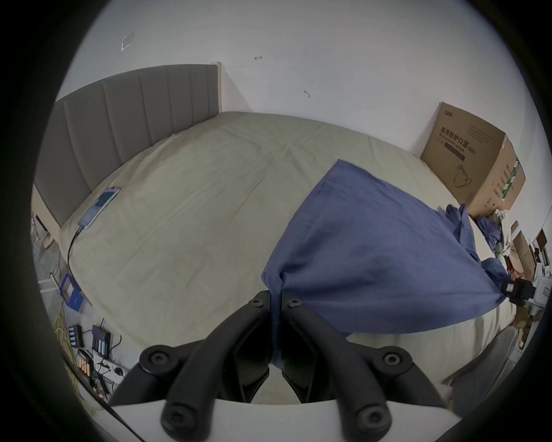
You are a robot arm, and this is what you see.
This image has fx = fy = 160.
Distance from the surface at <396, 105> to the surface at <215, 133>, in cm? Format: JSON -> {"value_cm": 109.5}
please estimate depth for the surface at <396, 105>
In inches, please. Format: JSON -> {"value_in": 26.8}
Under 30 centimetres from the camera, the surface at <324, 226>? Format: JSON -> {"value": true}
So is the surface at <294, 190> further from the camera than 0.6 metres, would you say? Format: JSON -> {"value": false}
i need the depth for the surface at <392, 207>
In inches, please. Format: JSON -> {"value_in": 12.3}
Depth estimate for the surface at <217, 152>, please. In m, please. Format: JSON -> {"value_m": 0.436}
